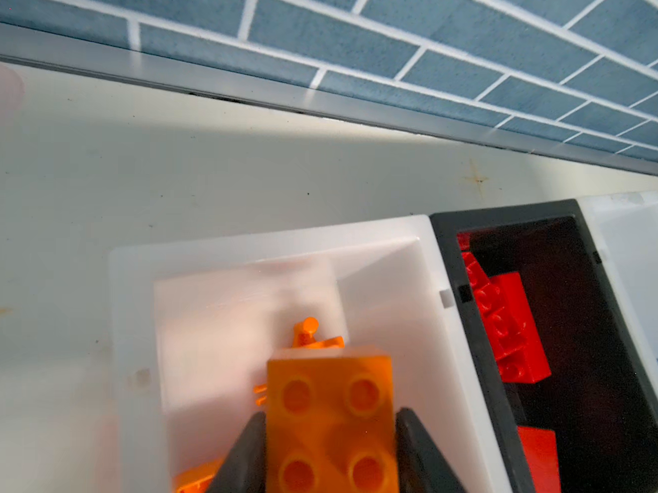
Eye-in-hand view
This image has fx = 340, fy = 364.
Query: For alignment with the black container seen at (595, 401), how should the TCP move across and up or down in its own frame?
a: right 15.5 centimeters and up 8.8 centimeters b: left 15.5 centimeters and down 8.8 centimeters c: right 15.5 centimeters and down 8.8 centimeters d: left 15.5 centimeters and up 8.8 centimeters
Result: c
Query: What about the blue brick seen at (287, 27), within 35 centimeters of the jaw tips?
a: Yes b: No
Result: a
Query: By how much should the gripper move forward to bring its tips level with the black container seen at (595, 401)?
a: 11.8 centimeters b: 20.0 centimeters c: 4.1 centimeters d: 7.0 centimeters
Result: d
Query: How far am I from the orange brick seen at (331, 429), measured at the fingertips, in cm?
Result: 1.5 centimeters
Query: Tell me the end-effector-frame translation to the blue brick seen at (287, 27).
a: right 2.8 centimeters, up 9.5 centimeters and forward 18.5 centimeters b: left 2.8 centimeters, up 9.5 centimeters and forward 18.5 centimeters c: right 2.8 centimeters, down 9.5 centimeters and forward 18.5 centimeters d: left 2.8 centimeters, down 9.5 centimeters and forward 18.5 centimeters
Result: b
